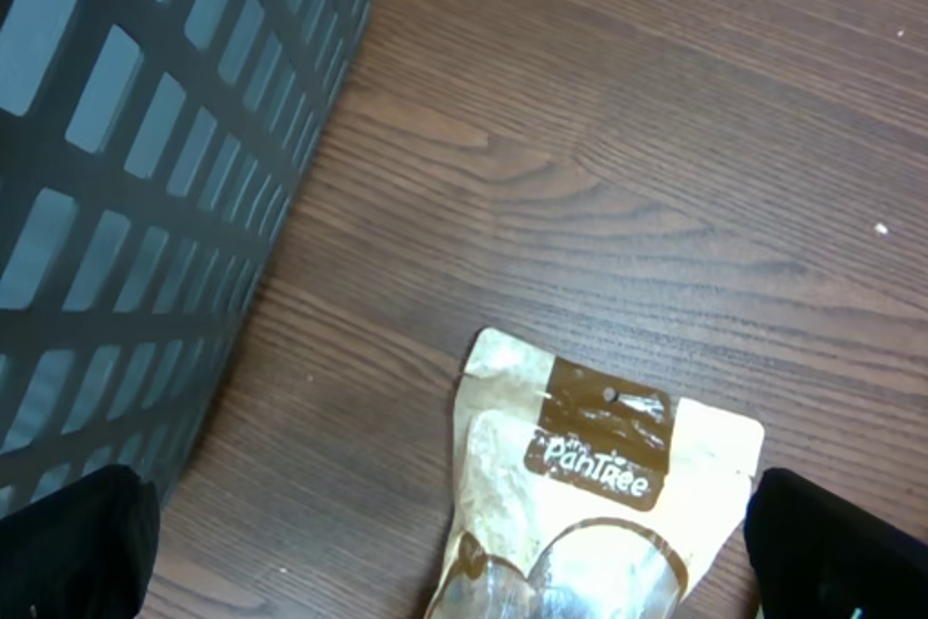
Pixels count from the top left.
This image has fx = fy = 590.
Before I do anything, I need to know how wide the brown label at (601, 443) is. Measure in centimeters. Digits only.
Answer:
6.8
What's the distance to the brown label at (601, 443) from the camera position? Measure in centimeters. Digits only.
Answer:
30.2
